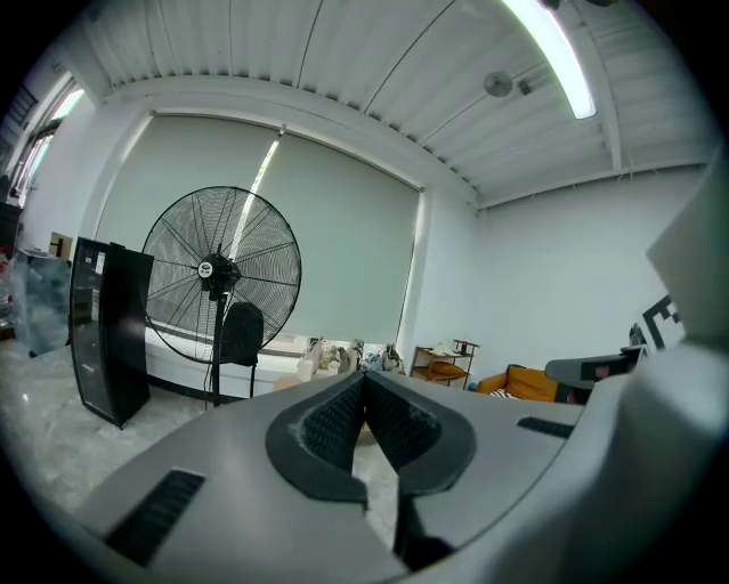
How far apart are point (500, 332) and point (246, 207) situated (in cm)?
255.8

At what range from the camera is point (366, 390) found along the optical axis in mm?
98

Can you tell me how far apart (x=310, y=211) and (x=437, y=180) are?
1.555 m

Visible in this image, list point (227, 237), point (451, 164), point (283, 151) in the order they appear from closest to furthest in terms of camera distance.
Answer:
1. point (227, 237)
2. point (283, 151)
3. point (451, 164)

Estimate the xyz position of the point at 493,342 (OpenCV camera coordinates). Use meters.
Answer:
(1.564, 0.622, 1.780)

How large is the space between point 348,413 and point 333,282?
4.873 ft

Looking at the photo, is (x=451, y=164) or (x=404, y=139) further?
(x=451, y=164)

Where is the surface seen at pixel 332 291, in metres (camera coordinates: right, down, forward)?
(-0.289, -0.005, 1.537)

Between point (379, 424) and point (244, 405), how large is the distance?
72mm

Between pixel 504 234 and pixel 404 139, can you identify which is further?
pixel 504 234

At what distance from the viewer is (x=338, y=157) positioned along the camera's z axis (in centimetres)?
147.2

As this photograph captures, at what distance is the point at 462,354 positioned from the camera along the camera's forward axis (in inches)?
65.35

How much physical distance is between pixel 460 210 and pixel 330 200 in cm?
171.0

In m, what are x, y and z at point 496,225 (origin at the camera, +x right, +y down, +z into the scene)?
(1.837, -0.915, 1.964)

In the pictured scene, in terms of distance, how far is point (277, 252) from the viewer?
0.688 metres

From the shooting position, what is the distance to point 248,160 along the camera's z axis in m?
1.114

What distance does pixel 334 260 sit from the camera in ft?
5.025

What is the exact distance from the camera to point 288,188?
1304 mm

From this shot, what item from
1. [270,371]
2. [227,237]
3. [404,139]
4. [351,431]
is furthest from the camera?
[404,139]

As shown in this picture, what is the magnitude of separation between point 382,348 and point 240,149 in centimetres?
238.2

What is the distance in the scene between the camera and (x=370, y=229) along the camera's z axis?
1.666m

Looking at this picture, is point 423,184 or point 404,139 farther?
point 423,184

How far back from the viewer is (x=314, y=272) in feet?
4.788
